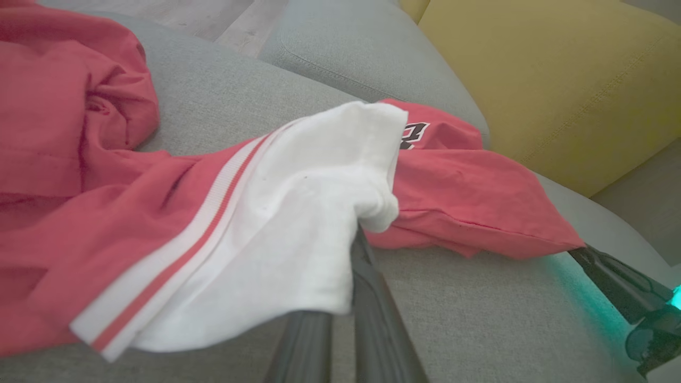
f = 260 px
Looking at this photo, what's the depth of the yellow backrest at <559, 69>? The camera is 550 millimetres from the yellow backrest at <559, 69>.
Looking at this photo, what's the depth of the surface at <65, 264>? The camera is 88 millimetres from the surface at <65, 264>.
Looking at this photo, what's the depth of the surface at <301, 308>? The camera is 71 millimetres from the surface at <301, 308>.
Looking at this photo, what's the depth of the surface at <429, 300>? The camera is 173 millimetres from the surface at <429, 300>.
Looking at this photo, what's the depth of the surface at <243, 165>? The camera is 120 millimetres from the surface at <243, 165>.
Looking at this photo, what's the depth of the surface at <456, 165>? The camera is 195 millimetres from the surface at <456, 165>.
